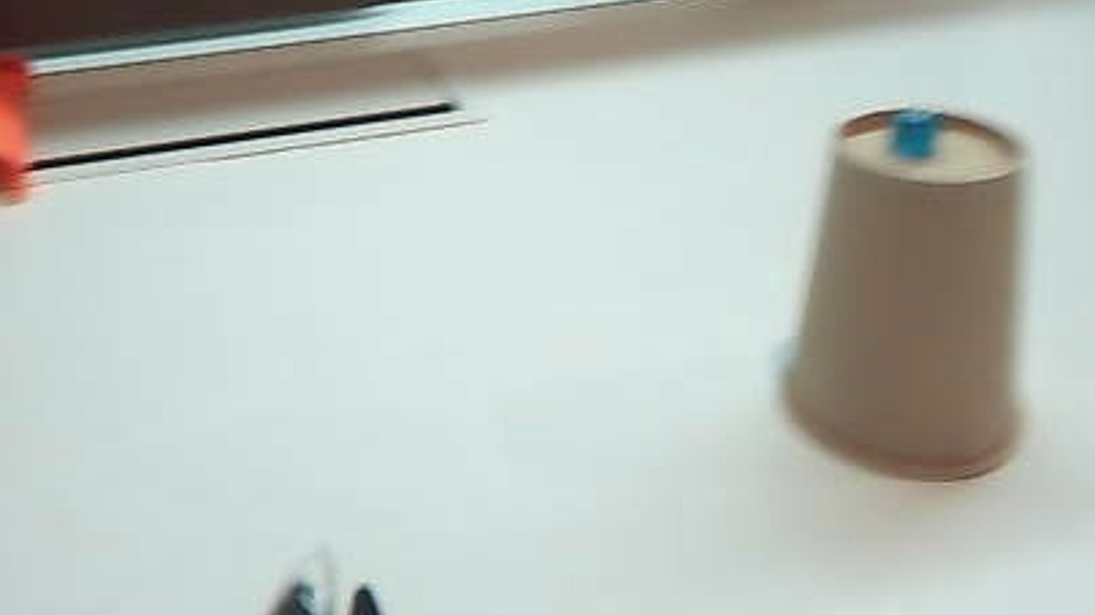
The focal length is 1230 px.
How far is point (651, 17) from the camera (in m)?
0.759
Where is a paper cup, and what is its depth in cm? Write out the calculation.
Position in the image: (909, 293)
Edges: (896, 475), (920, 113)
Size in the image = sqrt((920 - 896)**2 + (475 - 113)**2) = 363 px
True size ~ 10.7 cm
Depth = focal length * true size / size in the image = 1230 * 10.7 / 363 = 36.3 cm
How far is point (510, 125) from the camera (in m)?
0.611
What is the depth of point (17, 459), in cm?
38.6
